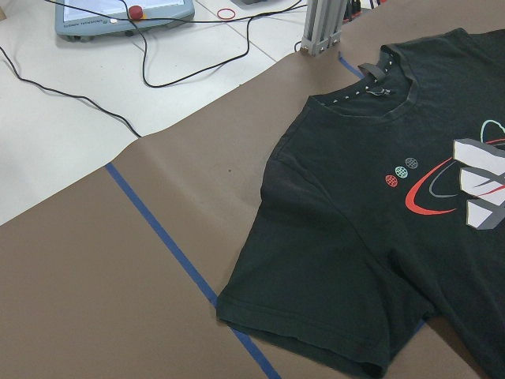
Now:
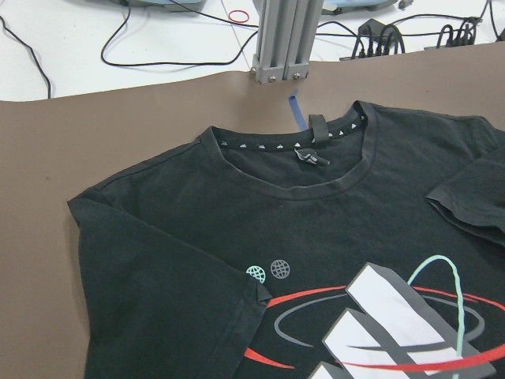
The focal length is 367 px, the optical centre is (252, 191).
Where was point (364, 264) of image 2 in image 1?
[452, 141]
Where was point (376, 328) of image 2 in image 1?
[481, 171]
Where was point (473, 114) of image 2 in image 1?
[452, 28]
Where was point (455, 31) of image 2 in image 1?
out of view
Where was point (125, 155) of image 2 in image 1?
[265, 136]
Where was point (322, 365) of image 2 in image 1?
[468, 201]
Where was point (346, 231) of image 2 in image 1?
[431, 127]
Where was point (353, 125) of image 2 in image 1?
[390, 62]
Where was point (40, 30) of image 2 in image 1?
[75, 80]
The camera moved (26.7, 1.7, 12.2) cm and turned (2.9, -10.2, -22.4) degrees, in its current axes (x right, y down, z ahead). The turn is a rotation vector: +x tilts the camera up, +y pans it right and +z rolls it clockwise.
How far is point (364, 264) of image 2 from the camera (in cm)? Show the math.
In image 1: (452, 141)
Lens distortion: small
Without the rotation = (452, 141) rotated by (-2.9, 10.2, 22.4) degrees = (546, 258)
Parallax in x = 546 - 364 = 182 px
Pixels from centre = 546 - 252 = 294 px
Depth = (focal length × move right - pixels from centre × move ahead) / parallax = (367 × 26.7 - 294 × 12.2) / 182 = (9798.9 - 3586.8) / 182 = 6212.1 / 182 = 34.1 cm
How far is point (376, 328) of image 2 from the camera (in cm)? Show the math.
In image 1: (481, 171)
Lens distortion: small
Without the rotation = (481, 171) rotated by (-2.9, 10.2, 22.4) degrees = (569, 303)
Parallax in x = 569 - 376 = 193 px
Pixels from centre = 569 - 252 = 317 px
Depth = (focal length × move right - pixels from centre × move ahead) / parallax = (367 × 26.7 - 317 × 12.2) / 193 = (9798.9 - 3867.4) / 193 = 5931.5 / 193 = 30.7 cm
